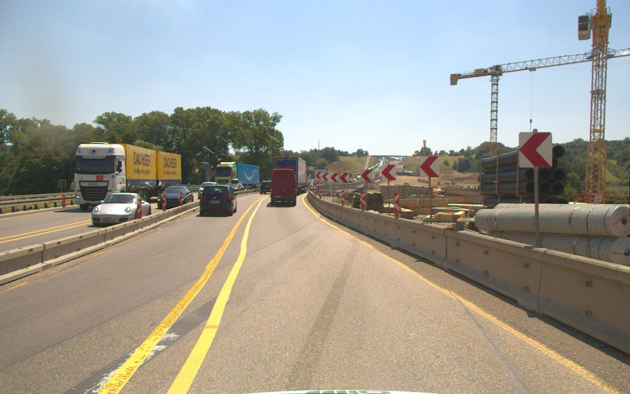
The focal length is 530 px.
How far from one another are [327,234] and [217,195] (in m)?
10.9

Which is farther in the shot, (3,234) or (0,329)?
(3,234)

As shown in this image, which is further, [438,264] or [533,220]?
[438,264]

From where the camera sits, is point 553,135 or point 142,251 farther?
point 142,251

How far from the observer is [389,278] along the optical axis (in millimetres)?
9531

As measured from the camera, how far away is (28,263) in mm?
9787

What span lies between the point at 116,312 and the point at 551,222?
7.17 meters

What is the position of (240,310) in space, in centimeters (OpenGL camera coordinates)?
(-104, -144, -692)

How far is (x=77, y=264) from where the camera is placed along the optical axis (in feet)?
37.0

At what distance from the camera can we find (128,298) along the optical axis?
25.5ft

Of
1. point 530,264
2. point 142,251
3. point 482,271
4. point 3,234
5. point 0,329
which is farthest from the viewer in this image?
point 3,234

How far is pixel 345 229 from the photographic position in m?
20.8

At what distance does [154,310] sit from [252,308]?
4.16ft

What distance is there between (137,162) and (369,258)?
28297 millimetres

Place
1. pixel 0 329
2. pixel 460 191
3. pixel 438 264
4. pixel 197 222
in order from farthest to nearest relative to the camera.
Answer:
pixel 460 191, pixel 197 222, pixel 438 264, pixel 0 329

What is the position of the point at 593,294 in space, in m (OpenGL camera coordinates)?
(2.98, -1.05, -5.78)

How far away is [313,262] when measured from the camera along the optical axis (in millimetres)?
11483

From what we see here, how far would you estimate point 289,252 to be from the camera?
13.4 m

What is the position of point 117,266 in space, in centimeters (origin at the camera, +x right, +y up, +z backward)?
(-420, -143, -1099)

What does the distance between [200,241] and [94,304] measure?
350 inches

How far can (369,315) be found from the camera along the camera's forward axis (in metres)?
6.60

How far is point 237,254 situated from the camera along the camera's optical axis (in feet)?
42.5

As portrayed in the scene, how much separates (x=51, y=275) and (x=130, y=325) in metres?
4.64
